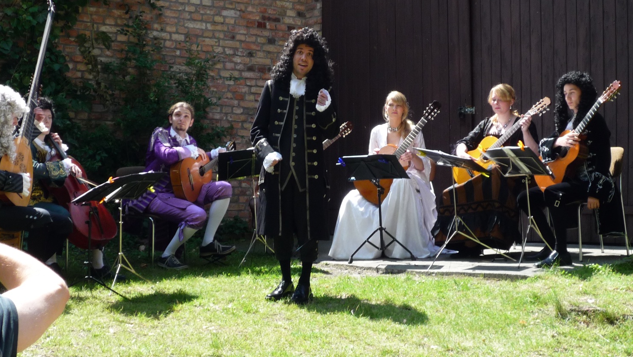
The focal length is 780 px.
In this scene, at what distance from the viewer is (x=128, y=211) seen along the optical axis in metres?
7.22

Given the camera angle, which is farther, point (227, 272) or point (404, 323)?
point (227, 272)

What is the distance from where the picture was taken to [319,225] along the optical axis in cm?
538

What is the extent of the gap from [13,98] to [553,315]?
3998mm

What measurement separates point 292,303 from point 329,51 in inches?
211

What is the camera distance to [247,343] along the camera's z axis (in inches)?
170

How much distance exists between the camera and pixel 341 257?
7.66 m

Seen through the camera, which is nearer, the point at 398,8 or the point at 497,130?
the point at 497,130

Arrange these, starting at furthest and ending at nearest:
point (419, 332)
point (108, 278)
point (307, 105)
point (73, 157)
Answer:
point (73, 157), point (108, 278), point (307, 105), point (419, 332)

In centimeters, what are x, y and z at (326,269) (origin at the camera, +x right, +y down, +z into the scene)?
(9, 81, 697)

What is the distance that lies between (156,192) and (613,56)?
4551mm

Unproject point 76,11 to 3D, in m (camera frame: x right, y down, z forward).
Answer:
(-2.66, -1.85, 8.71)

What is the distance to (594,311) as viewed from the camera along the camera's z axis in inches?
186

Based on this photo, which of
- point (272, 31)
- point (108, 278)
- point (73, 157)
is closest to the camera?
point (108, 278)

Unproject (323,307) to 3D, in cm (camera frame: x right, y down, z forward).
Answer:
(5, 85, 519)

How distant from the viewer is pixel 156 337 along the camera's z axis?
454 centimetres

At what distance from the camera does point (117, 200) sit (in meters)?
5.88

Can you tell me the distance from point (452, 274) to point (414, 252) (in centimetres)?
138

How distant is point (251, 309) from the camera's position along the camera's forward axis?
5.14 m

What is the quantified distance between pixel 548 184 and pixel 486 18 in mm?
2617

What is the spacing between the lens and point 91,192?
5.61 metres

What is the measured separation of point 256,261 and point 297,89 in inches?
96.8

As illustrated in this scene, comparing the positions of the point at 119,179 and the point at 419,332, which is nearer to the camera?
the point at 419,332
